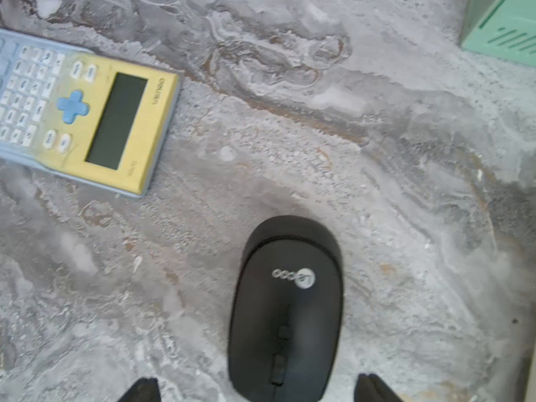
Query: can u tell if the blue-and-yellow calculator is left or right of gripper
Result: left
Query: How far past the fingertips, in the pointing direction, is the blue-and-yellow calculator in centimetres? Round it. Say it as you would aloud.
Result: thirteen centimetres
